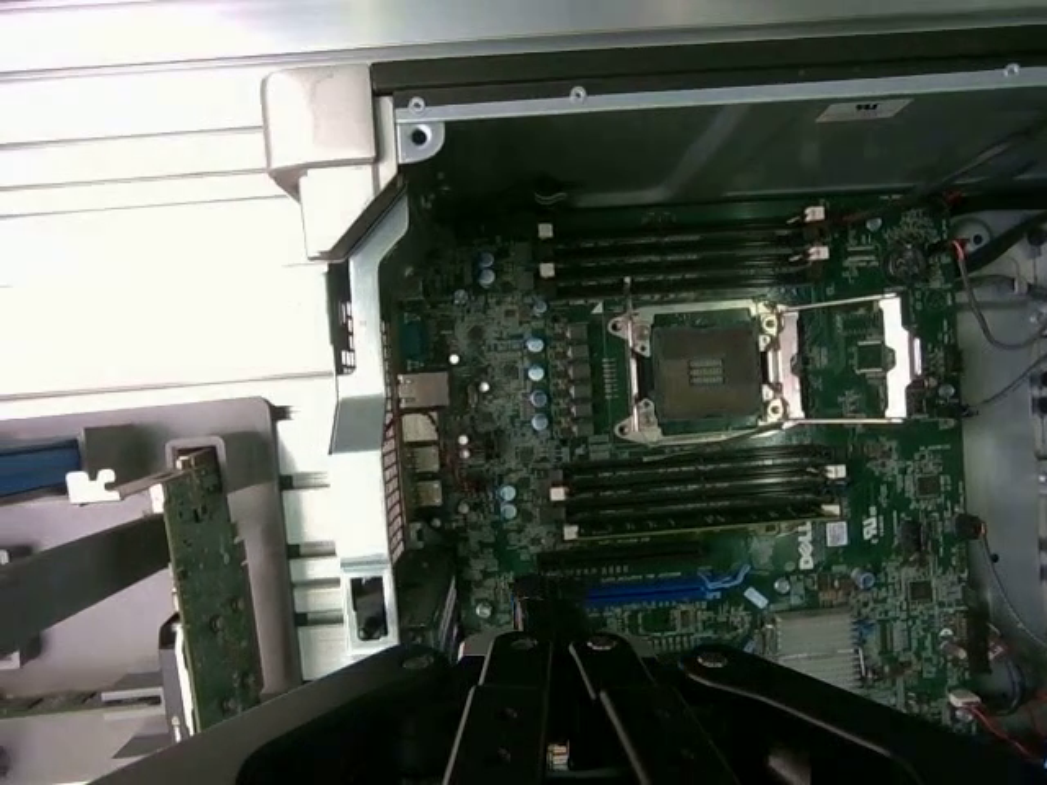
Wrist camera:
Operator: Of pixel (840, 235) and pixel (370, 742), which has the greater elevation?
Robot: Pixel (370, 742) is higher.
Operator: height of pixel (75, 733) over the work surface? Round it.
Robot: Its height is 0 centimeters.
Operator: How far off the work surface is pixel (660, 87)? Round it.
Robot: Its height is 16 centimeters.
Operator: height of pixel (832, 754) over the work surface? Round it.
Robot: It's 28 centimeters up.
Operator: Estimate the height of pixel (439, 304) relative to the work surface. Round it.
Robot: Its height is 2 centimeters.
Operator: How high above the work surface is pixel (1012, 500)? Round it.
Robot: It's 0 centimeters up.
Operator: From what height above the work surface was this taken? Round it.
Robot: It's 36 centimeters up.
